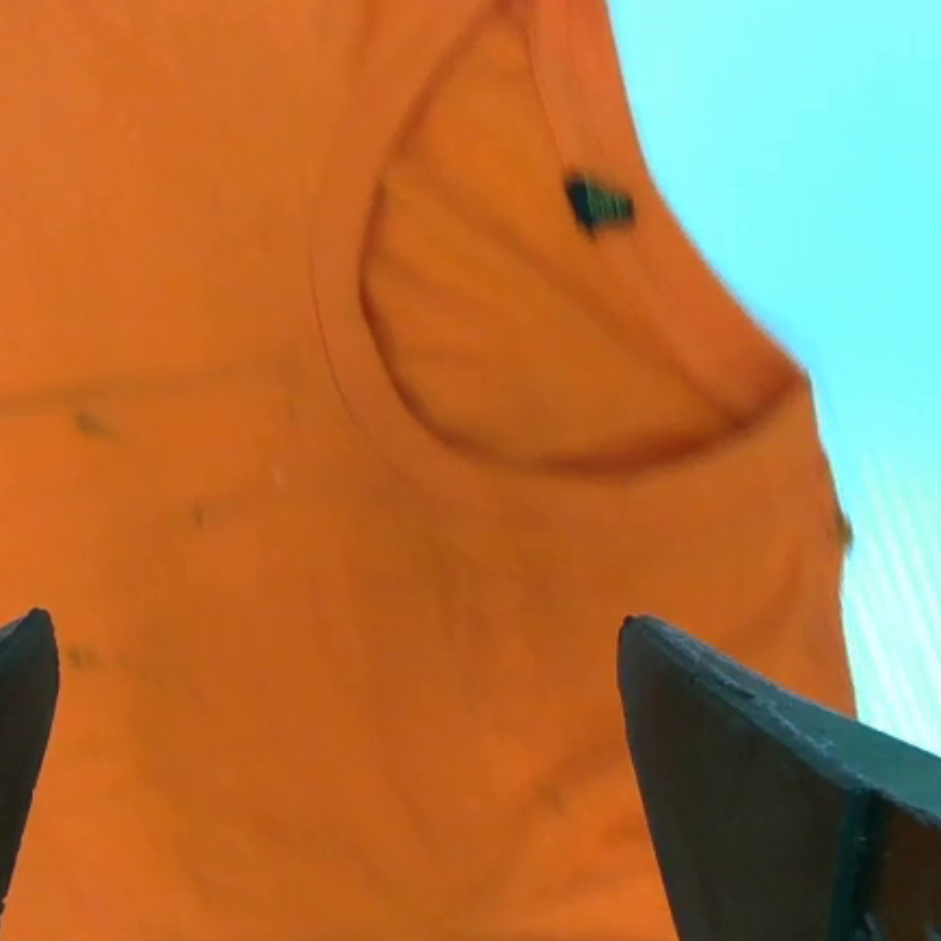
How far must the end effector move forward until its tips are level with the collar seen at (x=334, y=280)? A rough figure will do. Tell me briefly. It's 16 centimeters.
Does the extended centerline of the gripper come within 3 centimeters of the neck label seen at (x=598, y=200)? No.
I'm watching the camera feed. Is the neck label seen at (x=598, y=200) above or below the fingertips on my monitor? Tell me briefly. In the image, the neck label seen at (x=598, y=200) is above the fingertips.
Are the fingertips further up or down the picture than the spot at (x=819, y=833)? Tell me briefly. The fingertips are further up in the picture.
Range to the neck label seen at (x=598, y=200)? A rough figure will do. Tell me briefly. Somewhere near 27 centimeters.
